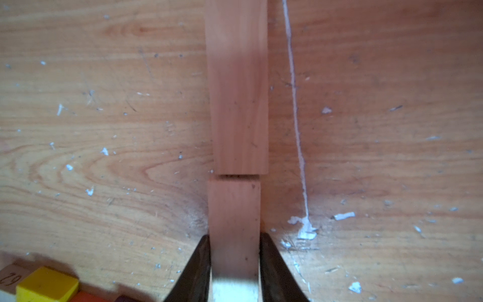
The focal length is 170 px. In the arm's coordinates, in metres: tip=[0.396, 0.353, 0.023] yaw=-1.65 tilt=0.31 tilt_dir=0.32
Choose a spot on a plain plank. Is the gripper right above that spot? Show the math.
Plain plank: at (233, 208)
Spot straight below the gripper: (237, 243)
Error right in the picture ~ -0.001 m
Error up in the picture ~ 0.025 m
Picture right, in the arm's axes = (cos(yaw), sin(yaw)) = (cos(-1.65), sin(-1.65)) = (-0.079, -0.997)
Picture up, in the arm's axes = (-sin(yaw), cos(yaw)) = (0.997, -0.079)
Move = error right * picture right + error up * picture up = -0.001 * (-0.079, -0.997) + 0.025 * (0.997, -0.079) = (0.025, -0.001) m
Target = tip + move = (0.396, 0.353) + (0.025, -0.001) = (0.421, 0.352) m
Length of the move = sqrt(0.025**2 + (-0.001)**2) = 0.025 m
Lined up (within 0.02 m)? 0.025 >= 0.02, so no
